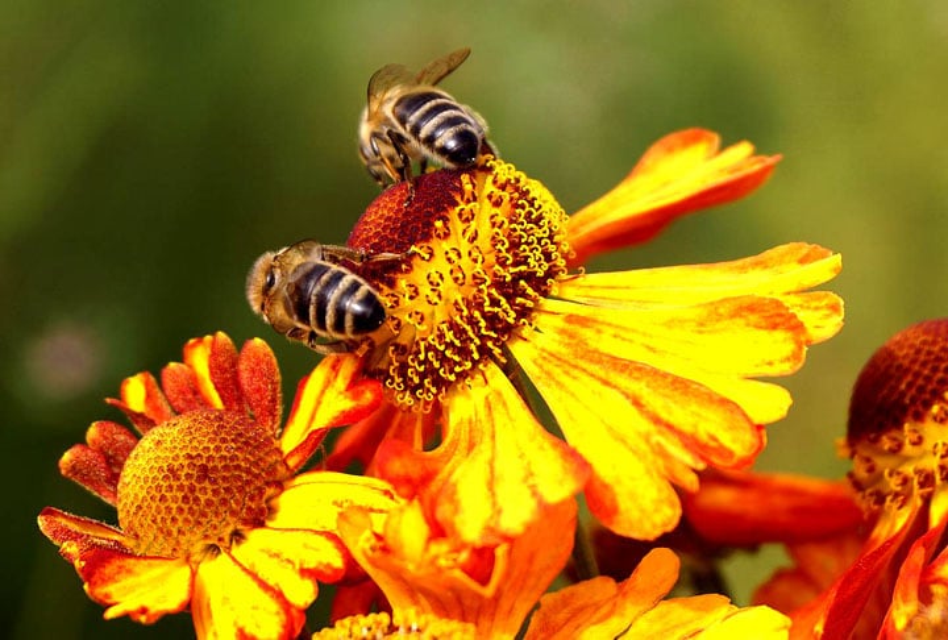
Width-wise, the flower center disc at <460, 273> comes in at 0.020m.
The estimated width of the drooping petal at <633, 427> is 0.010m.
